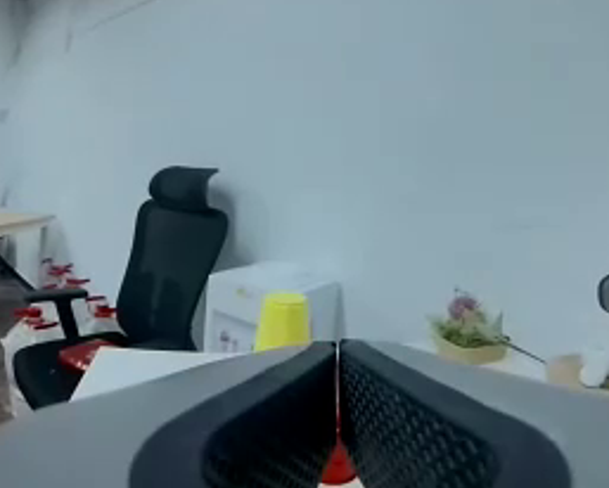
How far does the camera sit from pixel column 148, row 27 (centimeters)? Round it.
175 centimeters.
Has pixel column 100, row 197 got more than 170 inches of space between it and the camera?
No.
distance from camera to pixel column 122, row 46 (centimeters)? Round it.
190 centimeters.
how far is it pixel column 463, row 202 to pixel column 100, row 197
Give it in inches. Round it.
78 inches.
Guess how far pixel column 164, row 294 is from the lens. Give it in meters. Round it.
1.31 meters.
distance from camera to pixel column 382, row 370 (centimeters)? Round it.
9 centimeters.
